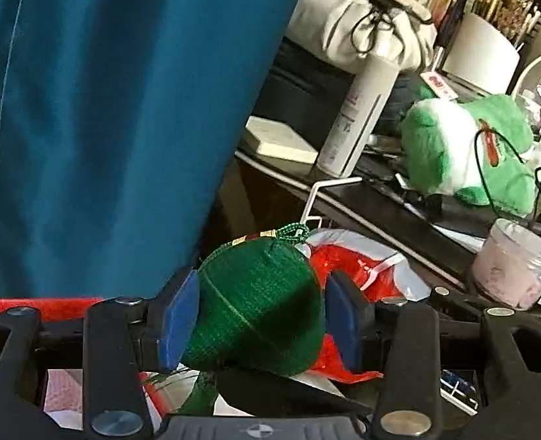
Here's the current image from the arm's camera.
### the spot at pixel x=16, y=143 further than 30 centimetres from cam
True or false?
True

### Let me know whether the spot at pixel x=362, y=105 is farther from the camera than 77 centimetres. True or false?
False

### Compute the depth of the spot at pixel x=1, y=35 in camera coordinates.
Approx. 33.6 centimetres

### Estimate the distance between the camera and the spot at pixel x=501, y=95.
Approx. 65.6 centimetres

